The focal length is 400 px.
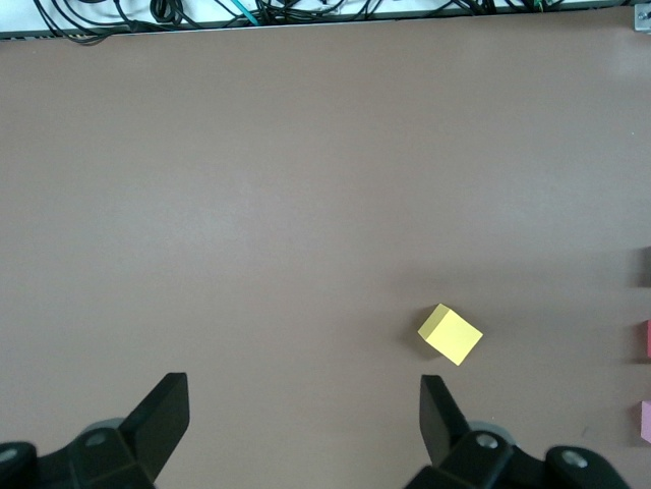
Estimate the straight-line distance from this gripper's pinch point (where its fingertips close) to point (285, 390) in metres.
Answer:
0.521

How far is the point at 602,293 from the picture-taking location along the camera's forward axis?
641mm

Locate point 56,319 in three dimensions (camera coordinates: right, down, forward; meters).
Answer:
(-0.457, 0.118, 0.655)

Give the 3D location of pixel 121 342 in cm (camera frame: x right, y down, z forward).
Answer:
(-34.7, 15.7, 65.5)

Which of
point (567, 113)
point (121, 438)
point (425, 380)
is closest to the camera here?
point (121, 438)

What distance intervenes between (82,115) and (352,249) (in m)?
0.500

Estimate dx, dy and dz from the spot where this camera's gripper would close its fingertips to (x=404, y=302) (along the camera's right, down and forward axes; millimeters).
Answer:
(134, 25, 482)

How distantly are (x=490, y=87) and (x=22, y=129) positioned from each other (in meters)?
0.779

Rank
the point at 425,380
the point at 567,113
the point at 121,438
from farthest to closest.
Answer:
1. the point at 567,113
2. the point at 425,380
3. the point at 121,438

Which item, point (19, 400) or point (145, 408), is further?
point (19, 400)

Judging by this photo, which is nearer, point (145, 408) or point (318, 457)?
point (145, 408)

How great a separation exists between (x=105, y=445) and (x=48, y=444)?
74.7 cm

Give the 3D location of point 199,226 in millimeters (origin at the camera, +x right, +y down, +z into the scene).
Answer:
(-213, -36, 650)

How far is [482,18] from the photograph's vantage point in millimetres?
639

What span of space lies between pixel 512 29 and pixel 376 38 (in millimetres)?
221

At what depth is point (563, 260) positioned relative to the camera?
641 millimetres

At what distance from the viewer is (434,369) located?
646mm

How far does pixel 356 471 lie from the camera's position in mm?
652

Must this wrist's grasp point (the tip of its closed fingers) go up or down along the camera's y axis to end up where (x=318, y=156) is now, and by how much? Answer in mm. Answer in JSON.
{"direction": "up", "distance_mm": 213}

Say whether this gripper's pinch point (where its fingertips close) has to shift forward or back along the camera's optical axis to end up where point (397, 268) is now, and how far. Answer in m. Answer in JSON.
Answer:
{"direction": "forward", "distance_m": 0.481}

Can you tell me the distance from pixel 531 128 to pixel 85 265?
771 mm

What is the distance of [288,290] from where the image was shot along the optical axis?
0.649 m

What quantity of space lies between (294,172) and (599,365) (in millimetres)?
593

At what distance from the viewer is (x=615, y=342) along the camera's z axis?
2.106ft

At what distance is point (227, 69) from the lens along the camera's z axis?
0.647 m

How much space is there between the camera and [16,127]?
0.653m

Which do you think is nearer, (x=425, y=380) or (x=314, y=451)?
(x=425, y=380)
